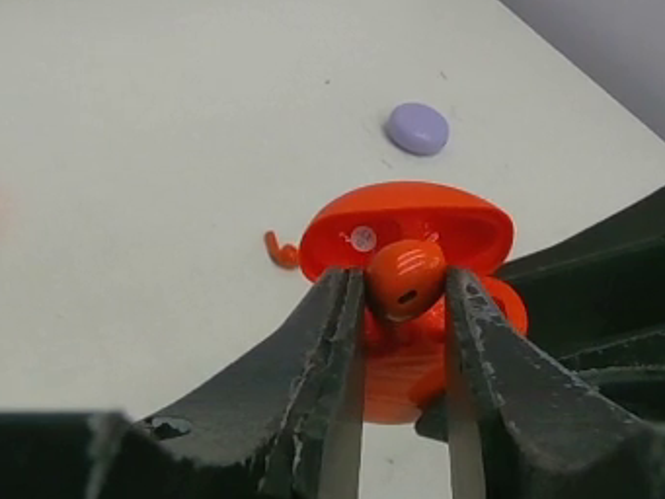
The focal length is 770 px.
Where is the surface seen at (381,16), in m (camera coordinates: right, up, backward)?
(0.048, 0.228, -0.734)

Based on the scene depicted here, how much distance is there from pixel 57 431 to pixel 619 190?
64.7 centimetres

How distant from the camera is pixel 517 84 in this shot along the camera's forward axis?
70.5 centimetres

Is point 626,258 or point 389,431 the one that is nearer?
point 626,258

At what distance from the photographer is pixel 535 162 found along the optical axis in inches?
24.68

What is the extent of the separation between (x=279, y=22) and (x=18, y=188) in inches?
11.63

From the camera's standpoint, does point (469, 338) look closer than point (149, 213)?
Yes

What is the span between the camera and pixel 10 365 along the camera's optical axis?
407 millimetres

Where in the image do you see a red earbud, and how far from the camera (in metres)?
[404,271], 0.140 metres

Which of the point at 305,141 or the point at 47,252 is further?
the point at 305,141

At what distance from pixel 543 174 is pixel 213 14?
0.317 metres

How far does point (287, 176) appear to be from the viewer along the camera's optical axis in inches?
21.60

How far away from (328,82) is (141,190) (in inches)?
7.97

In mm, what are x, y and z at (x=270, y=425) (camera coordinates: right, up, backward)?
(-6, -17, -77)

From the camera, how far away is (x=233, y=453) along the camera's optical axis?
0.064 meters

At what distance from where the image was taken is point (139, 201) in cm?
50.1

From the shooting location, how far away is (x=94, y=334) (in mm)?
429

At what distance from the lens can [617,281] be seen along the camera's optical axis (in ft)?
0.599
